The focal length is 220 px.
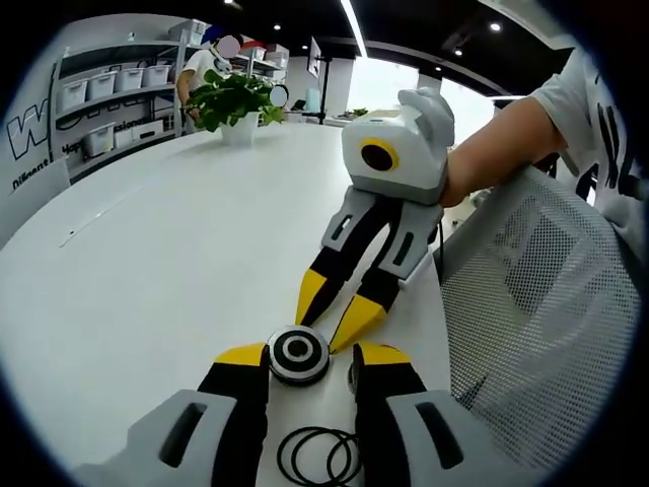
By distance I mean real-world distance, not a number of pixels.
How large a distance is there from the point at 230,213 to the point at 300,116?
1.996m

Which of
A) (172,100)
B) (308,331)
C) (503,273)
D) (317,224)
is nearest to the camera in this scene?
(308,331)

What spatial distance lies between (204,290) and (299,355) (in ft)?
0.369

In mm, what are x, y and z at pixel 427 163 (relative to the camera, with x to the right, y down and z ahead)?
(70, -54, 121)

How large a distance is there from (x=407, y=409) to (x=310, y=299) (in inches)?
4.50

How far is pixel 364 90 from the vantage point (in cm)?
410.3

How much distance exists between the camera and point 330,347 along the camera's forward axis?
0.454 ft

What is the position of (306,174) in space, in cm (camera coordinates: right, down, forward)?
(-3.1, -16.1, 45.6)

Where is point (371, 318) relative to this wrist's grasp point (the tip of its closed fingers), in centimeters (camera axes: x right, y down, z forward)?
(3.0, -1.2, 1.7)

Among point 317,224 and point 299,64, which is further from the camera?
point 299,64

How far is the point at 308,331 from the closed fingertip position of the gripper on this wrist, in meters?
0.029

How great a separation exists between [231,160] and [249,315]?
1.589 ft

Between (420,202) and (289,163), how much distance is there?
1.422ft

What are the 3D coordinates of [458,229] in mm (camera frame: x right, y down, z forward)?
(193, -24, 255)

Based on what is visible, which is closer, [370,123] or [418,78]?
[370,123]

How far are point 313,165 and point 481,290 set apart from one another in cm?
46.2

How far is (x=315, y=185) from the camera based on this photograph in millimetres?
408

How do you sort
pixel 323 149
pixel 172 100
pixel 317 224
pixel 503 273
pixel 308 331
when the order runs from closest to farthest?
pixel 308 331 → pixel 503 273 → pixel 317 224 → pixel 323 149 → pixel 172 100

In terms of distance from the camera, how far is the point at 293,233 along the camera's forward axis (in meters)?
0.267

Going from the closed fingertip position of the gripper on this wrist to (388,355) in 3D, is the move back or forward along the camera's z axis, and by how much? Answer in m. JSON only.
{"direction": "back", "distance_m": 0.028}

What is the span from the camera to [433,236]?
0.482 ft

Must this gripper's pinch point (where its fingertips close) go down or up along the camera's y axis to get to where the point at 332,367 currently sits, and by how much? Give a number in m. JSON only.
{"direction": "down", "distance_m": 0.029}

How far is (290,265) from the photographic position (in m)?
0.221

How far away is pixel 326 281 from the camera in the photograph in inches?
6.26

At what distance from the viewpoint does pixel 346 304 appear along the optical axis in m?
0.187

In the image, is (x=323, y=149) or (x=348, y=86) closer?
(x=323, y=149)

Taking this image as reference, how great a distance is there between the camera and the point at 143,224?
247 mm
